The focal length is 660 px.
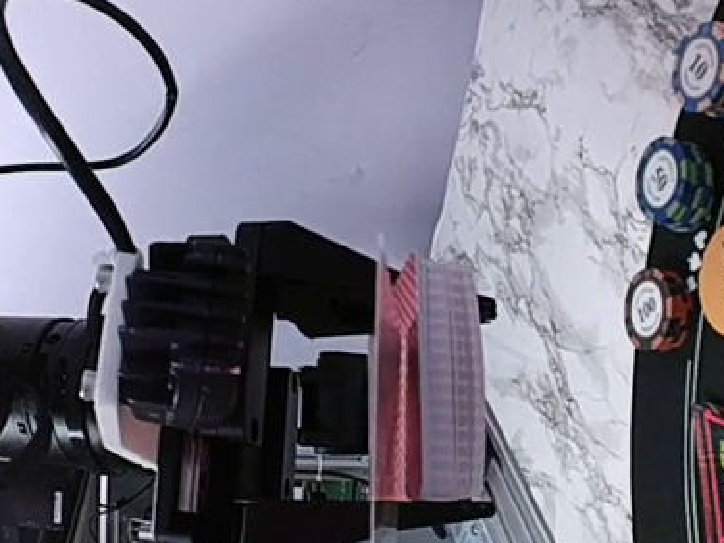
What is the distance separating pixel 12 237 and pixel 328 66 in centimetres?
42.0

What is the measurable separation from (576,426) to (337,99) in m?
0.436

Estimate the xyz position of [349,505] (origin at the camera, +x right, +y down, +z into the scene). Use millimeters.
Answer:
(-4, 68, 187)

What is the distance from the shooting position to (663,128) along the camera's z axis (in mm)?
314

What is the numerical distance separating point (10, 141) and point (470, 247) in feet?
1.657

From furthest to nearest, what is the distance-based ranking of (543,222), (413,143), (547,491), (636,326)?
(413,143) > (543,222) > (547,491) > (636,326)

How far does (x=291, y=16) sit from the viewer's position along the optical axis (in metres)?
0.630

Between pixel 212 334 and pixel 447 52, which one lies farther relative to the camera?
pixel 447 52

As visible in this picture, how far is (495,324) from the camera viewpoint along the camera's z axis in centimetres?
52.1

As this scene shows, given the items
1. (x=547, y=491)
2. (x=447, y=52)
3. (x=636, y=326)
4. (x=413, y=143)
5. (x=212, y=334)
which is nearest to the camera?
(x=212, y=334)

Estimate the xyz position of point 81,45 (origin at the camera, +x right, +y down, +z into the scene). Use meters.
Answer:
(-0.288, -0.232, 0.615)

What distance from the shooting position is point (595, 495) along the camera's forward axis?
34.7 cm

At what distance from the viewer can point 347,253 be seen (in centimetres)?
21.3

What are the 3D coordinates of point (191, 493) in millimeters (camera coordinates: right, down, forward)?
(-51, 66, 186)

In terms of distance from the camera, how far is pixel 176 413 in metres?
0.122

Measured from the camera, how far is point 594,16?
386 millimetres

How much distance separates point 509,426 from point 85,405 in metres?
0.345

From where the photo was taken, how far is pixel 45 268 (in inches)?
29.18

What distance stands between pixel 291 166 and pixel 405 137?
128 mm

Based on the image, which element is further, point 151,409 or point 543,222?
point 543,222

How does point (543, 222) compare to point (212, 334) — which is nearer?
point (212, 334)

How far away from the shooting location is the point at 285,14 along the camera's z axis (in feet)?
2.061

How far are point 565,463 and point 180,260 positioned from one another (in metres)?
0.325
